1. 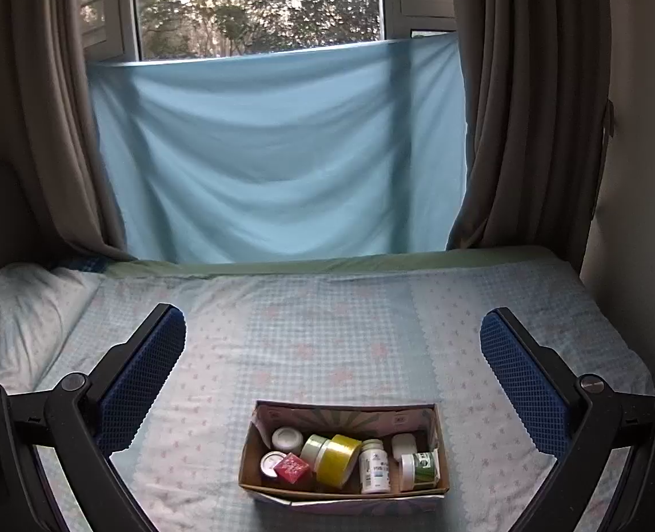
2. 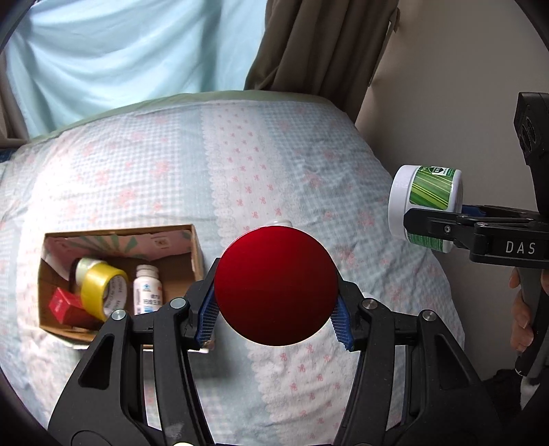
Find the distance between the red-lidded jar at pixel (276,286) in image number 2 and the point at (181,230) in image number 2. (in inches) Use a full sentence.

The red-lidded jar at pixel (276,286) in image number 2 and the point at (181,230) in image number 2 are 9.5 inches apart.

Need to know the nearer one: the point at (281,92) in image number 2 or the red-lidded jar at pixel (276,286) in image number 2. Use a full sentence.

Measured from the camera, the closer of the point at (281,92) in image number 2 and the red-lidded jar at pixel (276,286) in image number 2 is the red-lidded jar at pixel (276,286) in image number 2.

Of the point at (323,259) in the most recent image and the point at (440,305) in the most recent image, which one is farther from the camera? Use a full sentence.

Between the point at (440,305) in the most recent image and the point at (323,259) in the most recent image, the greater distance from the camera belongs to the point at (440,305) in the most recent image.

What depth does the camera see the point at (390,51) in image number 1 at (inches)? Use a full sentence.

The picture puts the point at (390,51) in image number 1 at a depth of 35.6 inches.

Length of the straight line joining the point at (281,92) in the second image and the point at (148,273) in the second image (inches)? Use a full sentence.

Going straight from the point at (281,92) in the second image to the point at (148,273) in the second image covers 28.6 inches.

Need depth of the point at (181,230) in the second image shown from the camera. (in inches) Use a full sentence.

Measured from the camera, the point at (181,230) in the second image shown is 11.1 inches away.

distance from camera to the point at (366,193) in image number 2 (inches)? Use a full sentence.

From where the picture was taken, the point at (366,193) in image number 2 is about 19.5 inches away.

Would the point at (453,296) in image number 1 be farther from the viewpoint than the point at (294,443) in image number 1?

Yes.

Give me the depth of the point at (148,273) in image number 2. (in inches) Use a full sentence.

The camera's distance to the point at (148,273) in image number 2 comes out to 11.2 inches.

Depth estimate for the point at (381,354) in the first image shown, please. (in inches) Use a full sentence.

The point at (381,354) in the first image shown lies at roughly 30.5 inches from the camera.

